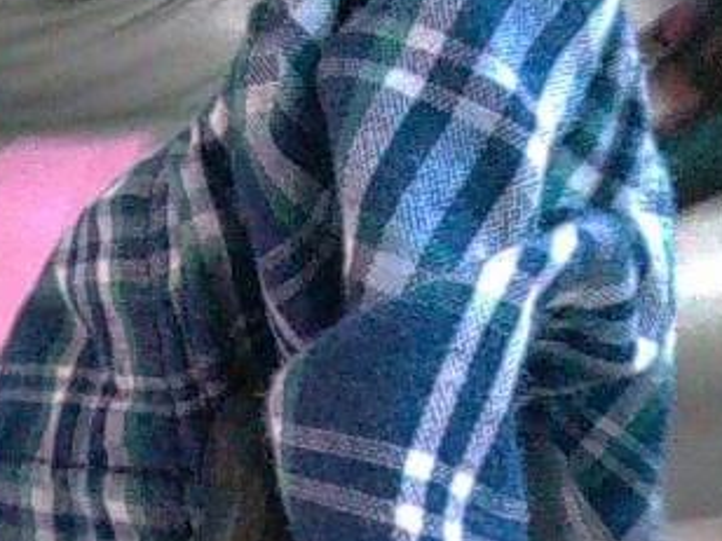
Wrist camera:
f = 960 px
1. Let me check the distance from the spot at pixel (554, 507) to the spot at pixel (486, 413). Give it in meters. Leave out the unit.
0.01
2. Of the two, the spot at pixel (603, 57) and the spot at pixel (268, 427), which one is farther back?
spot at pixel (603, 57)
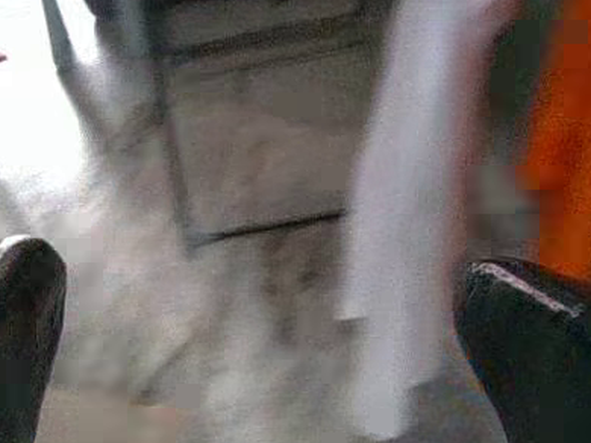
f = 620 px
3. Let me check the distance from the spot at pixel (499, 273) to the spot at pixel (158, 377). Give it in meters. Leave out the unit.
0.88
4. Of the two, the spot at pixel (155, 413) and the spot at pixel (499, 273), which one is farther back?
spot at pixel (155, 413)
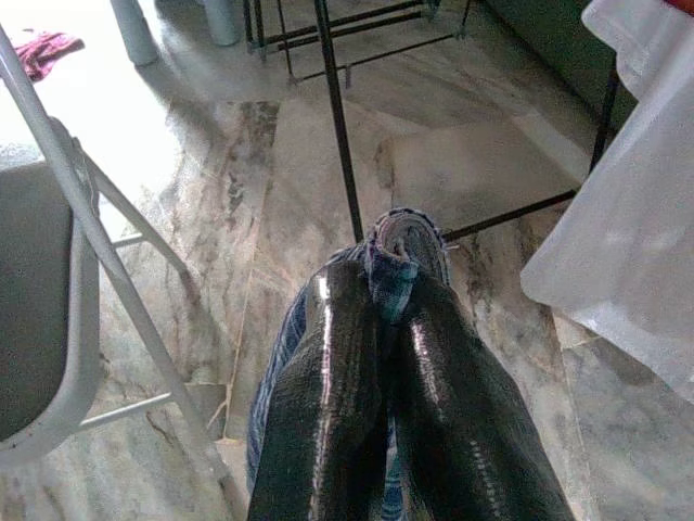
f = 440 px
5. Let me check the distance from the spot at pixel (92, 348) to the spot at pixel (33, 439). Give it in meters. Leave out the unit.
0.09
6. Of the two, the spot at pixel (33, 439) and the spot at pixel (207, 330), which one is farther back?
spot at pixel (207, 330)
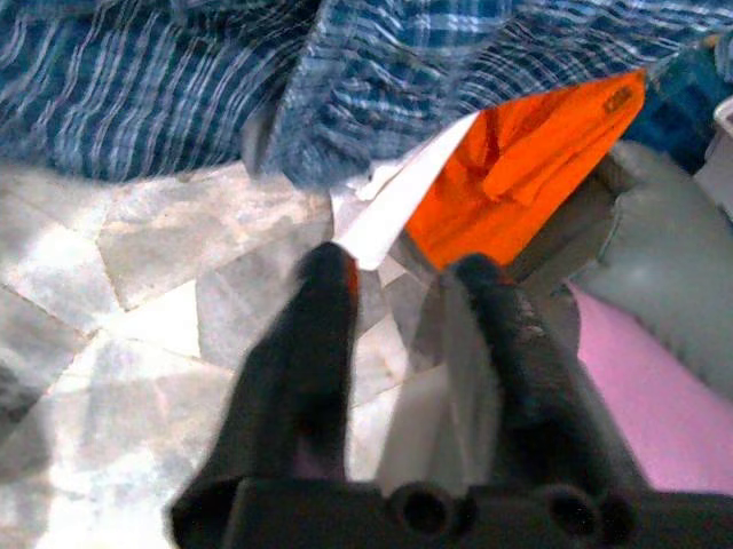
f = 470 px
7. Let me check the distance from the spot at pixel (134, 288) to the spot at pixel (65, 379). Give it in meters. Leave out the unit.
0.18
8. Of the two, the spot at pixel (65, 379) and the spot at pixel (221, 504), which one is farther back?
spot at pixel (65, 379)
